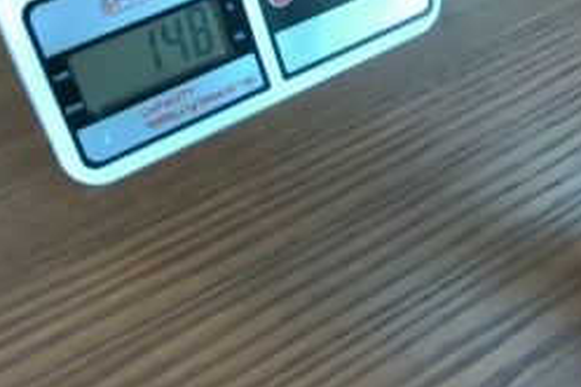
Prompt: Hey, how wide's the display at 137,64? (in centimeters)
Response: approx. 2.0 centimeters

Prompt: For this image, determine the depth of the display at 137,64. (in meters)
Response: approx. 0.240 meters

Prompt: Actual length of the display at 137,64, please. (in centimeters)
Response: approx. 5.0 centimeters

